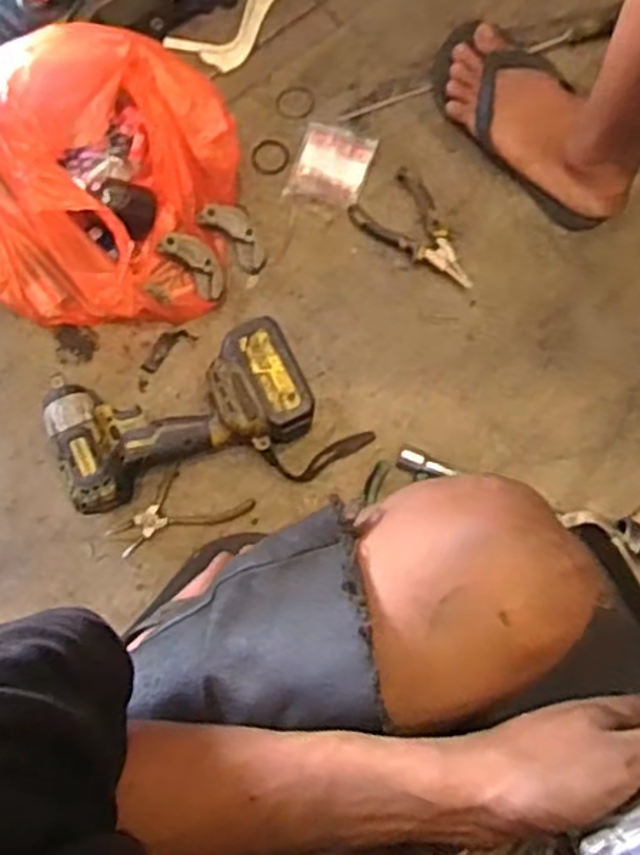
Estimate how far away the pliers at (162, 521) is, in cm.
87.2
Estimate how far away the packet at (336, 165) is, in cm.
93.1
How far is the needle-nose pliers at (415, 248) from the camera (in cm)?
91.1
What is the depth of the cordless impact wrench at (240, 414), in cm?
83.9
